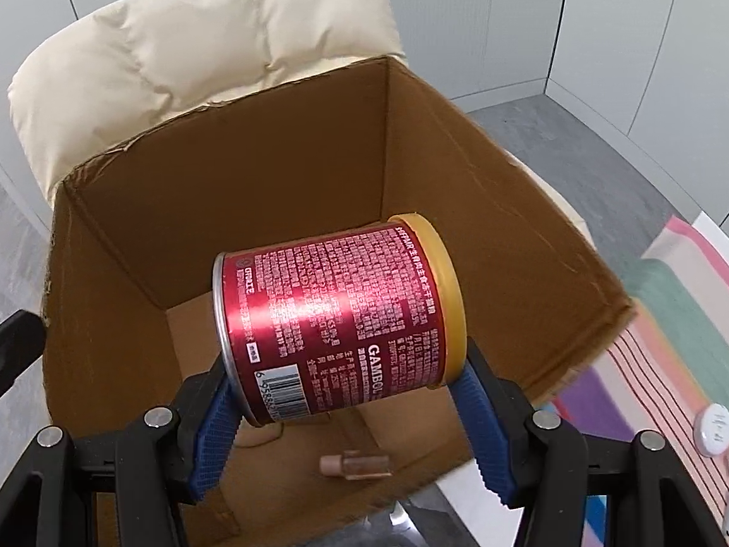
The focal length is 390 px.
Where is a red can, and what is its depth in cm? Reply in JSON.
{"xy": [351, 317], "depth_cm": 9.1}
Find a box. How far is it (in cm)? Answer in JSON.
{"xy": [351, 146], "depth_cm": 36.3}
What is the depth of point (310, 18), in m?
0.431
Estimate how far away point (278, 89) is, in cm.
28.4
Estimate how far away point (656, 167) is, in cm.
101.2
